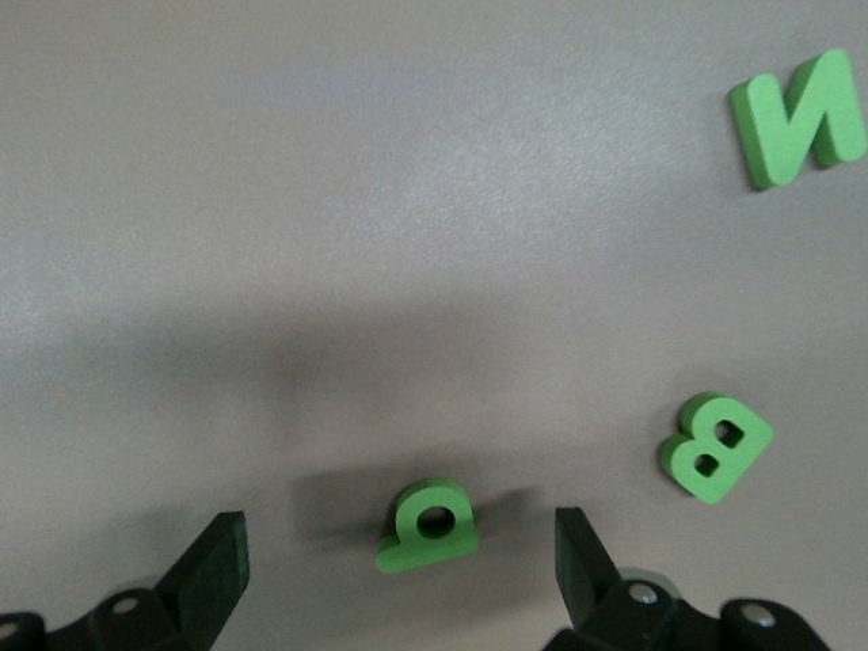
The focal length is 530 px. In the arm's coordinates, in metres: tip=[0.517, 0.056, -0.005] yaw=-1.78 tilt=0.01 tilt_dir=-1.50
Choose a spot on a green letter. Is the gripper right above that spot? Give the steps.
Green letter: at (431, 526)
Where the gripper would land: (402, 518)
Gap right in the image ≈ 0.009 m
Gap up in the image ≈ -0.004 m
Image right, in the arm's axes = (cos(yaw), sin(yaw)) = (cos(-1.78), sin(-1.78)) = (-0.208, -0.978)
Image up, in the arm's axes = (-sin(yaw), cos(yaw)) = (0.978, -0.208)
Move = gap right × image right + gap up × image up = 0.009 × (-0.208, -0.978) + (-0.004) × (0.978, -0.208) = (-0.006, -0.008) m
Target = tip + move = (0.517, 0.056) + (-0.006, -0.008) = (0.511, 0.048) m
Length of the move = √((-0.006)² + (-0.008)²) = 0.010 m
Lined up (within 0.02 m)? 0.010 < 0.02, so yes
